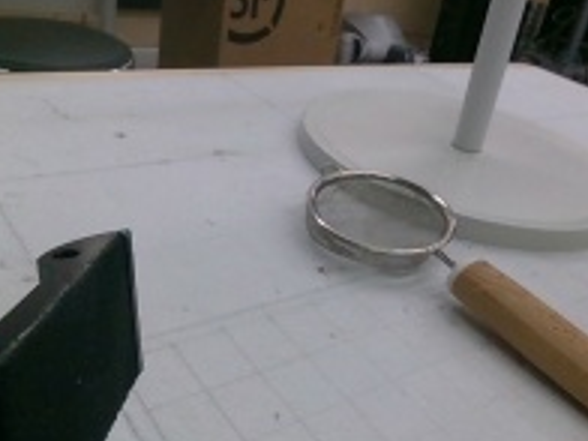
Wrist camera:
the depth at the point at [562, 343]?
a) 0.127 m
b) 0.233 m
Answer: b)
If I'm looking through this camera, how far away is the point at [310, 376]?
a) 0.695 m
b) 0.393 m
c) 0.222 m
Answer: c)
Tell me the depth offset from the point at [217, 301] to the point at [34, 118].
a) 0.119 m
b) 0.229 m
c) 0.845 m
d) 0.440 m
Answer: a)
Can you tell how far the point at [73, 358] is from the camera?
a) 0.226 m
b) 0.133 m
c) 0.079 m
d) 0.046 m
Answer: c)
Tell me the distance between the camera and the point at [232, 262].
a) 0.026 m
b) 0.058 m
c) 0.126 m
d) 0.276 m
Answer: d)
Q: distance between the point at [328, 238] and the point at [232, 262]?
a) 0.032 m
b) 0.048 m
Answer: b)
